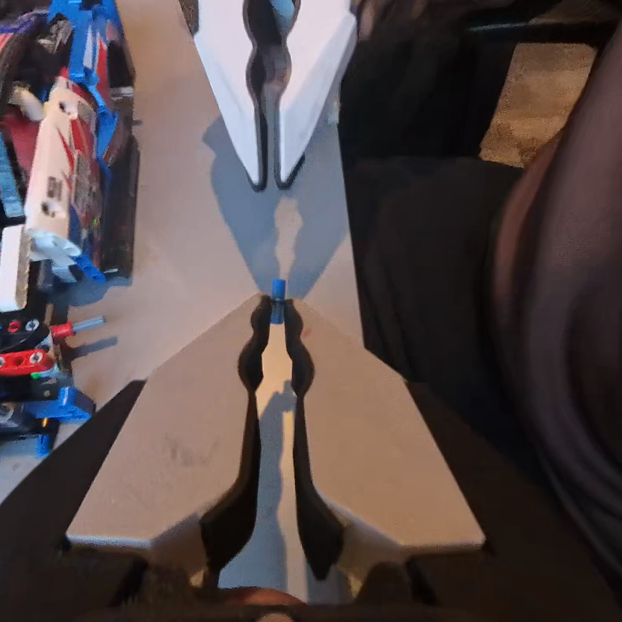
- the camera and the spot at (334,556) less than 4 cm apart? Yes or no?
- no
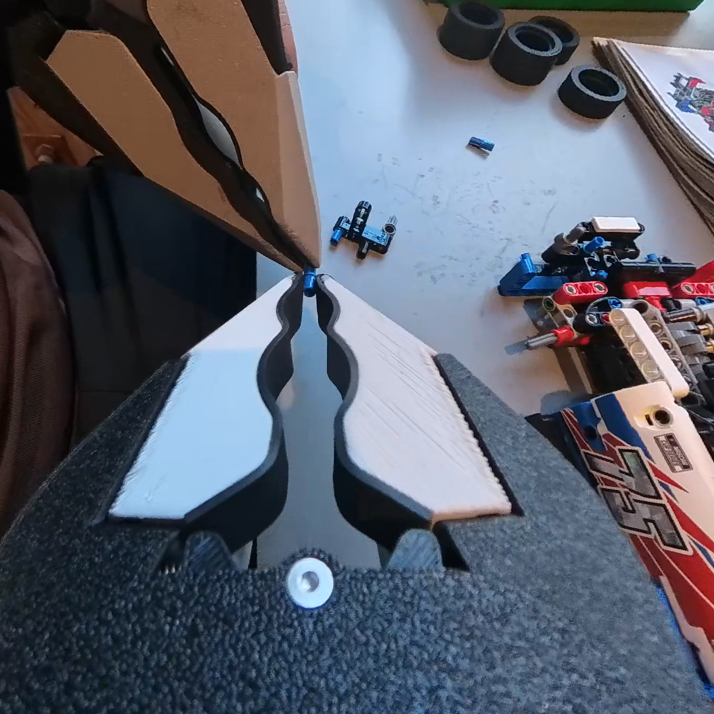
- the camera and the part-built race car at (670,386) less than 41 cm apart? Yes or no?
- yes
